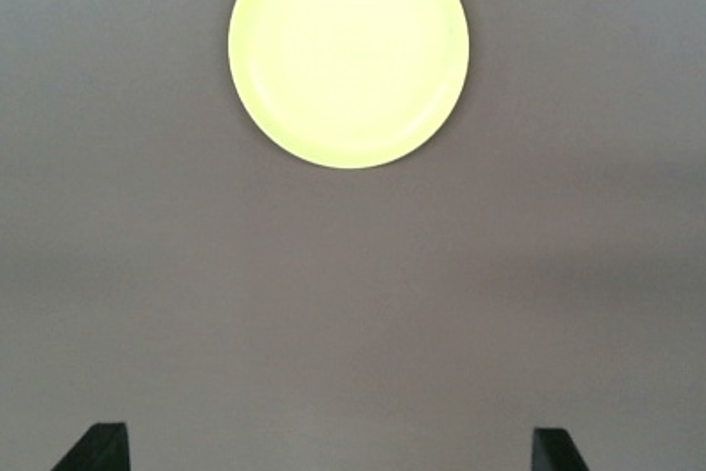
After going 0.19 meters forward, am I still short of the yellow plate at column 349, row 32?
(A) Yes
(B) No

A

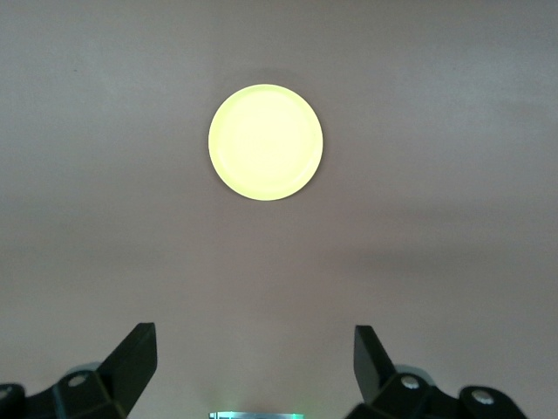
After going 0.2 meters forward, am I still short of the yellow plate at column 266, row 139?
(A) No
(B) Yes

B

